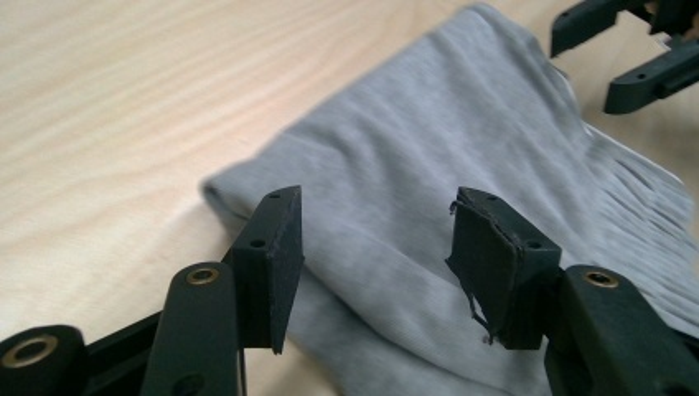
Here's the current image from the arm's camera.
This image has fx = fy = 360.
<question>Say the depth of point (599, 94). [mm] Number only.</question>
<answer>290</answer>
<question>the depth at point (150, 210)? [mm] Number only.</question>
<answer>147</answer>
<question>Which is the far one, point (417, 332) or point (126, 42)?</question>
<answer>point (126, 42)</answer>
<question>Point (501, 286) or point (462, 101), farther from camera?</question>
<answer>point (462, 101)</answer>
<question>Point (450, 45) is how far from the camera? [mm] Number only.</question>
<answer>217</answer>
